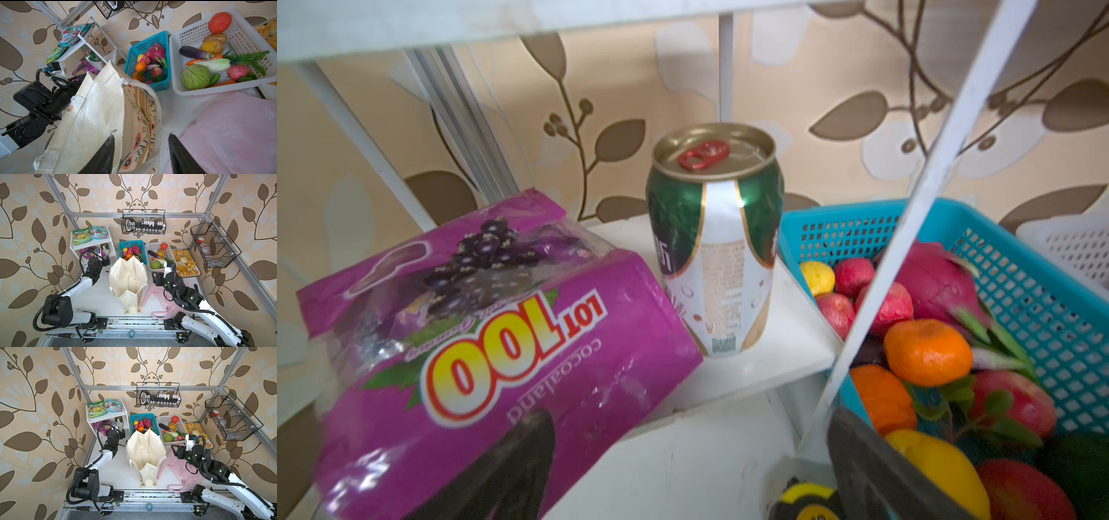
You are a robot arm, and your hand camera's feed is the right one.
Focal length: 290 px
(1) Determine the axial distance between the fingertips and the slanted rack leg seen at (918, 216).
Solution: 0.049 meters in the pointing direction.
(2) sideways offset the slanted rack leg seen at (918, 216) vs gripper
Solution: 0.093 meters to the right.
